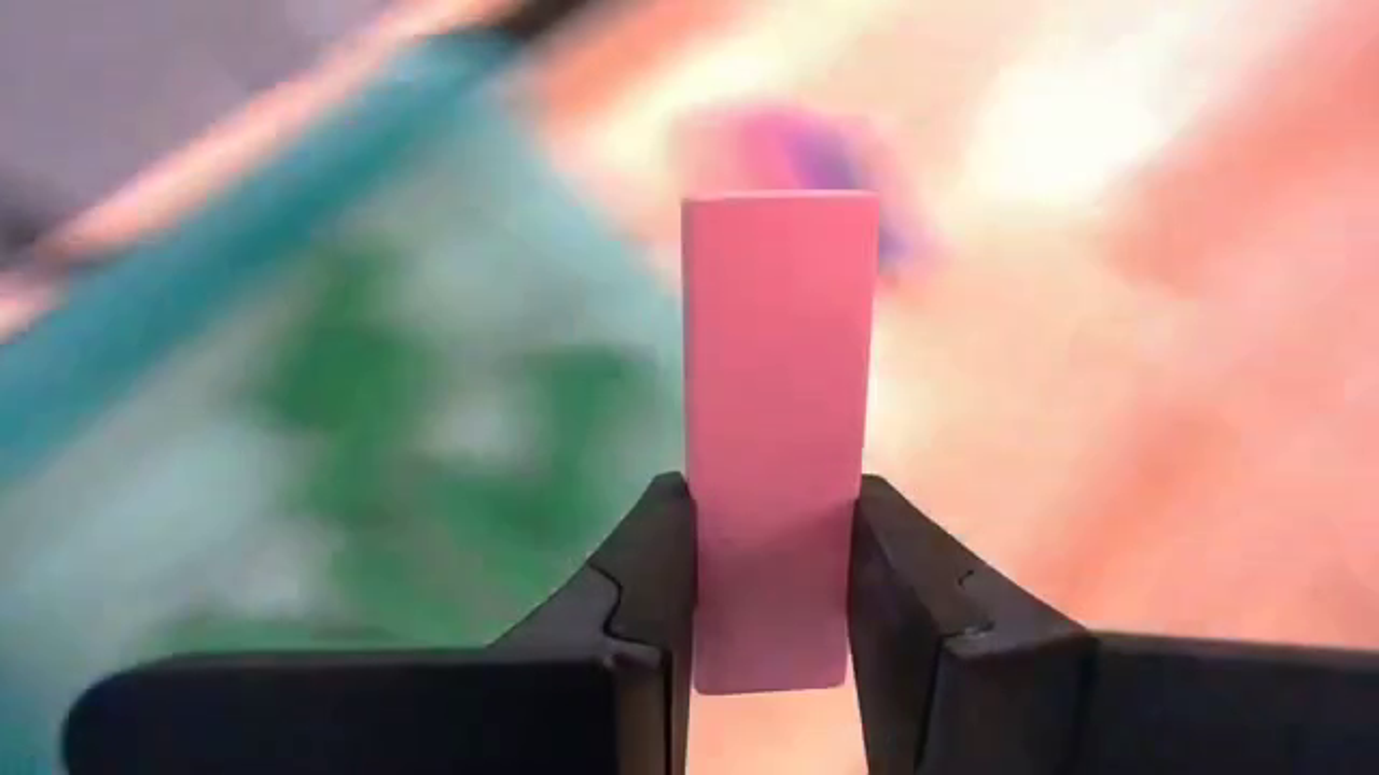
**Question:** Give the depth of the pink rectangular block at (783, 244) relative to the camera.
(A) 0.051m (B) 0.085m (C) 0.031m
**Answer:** (B) 0.085m

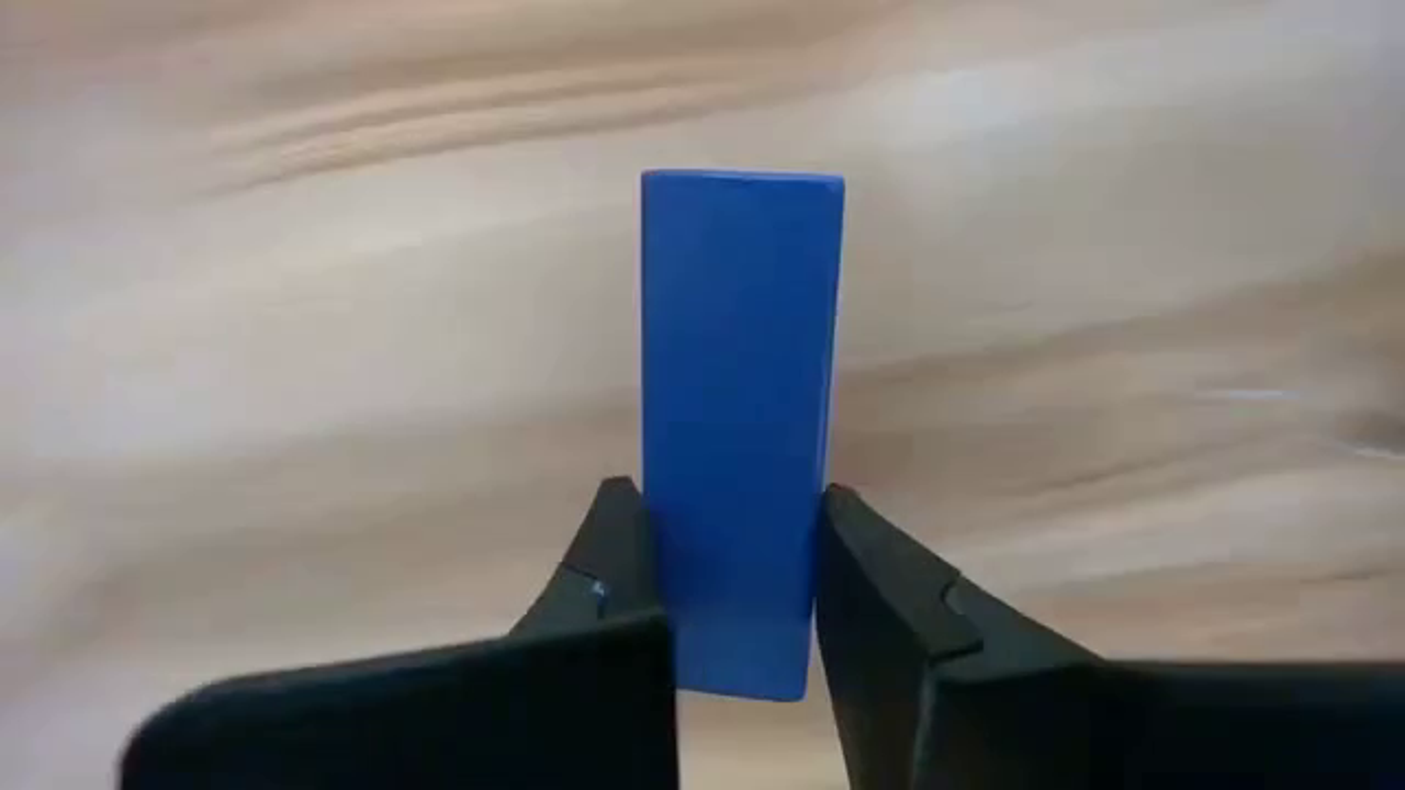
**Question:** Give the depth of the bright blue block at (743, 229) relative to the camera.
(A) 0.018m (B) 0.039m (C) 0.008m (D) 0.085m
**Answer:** (D) 0.085m

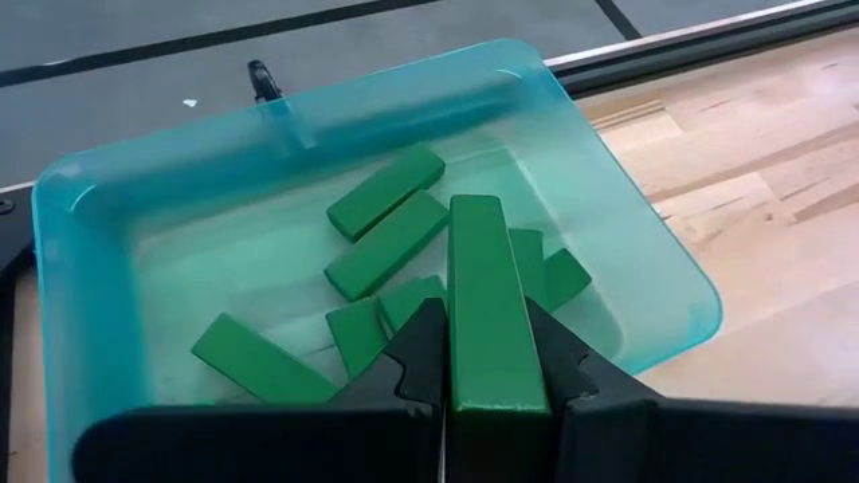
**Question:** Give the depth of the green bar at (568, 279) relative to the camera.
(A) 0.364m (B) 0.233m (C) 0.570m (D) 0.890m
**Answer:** (B) 0.233m

